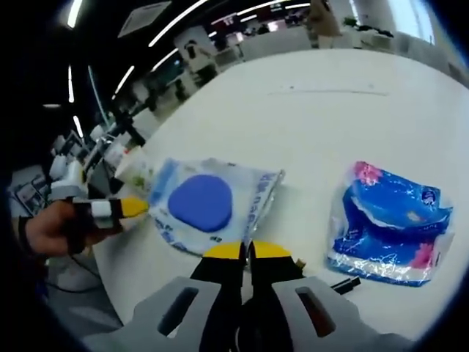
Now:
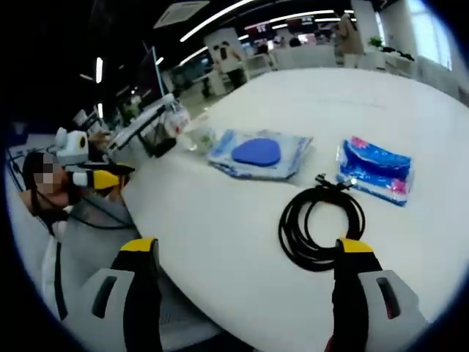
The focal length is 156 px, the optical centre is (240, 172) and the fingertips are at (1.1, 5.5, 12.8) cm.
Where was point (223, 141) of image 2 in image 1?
[161, 179]
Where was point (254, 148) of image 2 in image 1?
[196, 194]
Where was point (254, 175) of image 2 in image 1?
[192, 250]
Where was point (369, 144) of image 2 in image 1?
[382, 172]
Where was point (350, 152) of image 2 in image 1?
[355, 210]
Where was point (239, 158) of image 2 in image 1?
[176, 213]
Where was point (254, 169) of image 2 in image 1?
[195, 235]
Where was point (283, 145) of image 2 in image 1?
[237, 188]
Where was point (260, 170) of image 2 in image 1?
[200, 241]
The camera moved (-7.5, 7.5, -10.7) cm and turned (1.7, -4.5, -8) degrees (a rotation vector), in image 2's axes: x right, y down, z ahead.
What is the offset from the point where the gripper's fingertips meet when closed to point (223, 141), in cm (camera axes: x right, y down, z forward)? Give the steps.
In image 1: (161, 179)
Lens distortion: too large to triangulate
Estimated depth ≈ 35.0 cm
Right of the camera ≈ -4.0 cm
Down from the camera ≈ -7.0 cm
Offset = (right, down, depth) - fingertips = (-4.0, -7.0, 35.0) - (1.1, 5.5, 12.8) = (-5.1, -12.5, 22.2) cm
Between the fingers? no
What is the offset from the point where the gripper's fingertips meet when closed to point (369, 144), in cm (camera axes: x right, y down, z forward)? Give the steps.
In image 1: (382, 172)
Lens distortion: too large to triangulate
Estimated depth ≈ 20.6 cm
Right of the camera ≈ 23.2 cm
Down from the camera ≈ -5.0 cm
Offset = (right, down, depth) - fingertips = (23.2, -5.0, 20.6) - (1.1, 5.5, 12.8) = (22.1, -10.5, 7.8) cm
Between the fingers? no
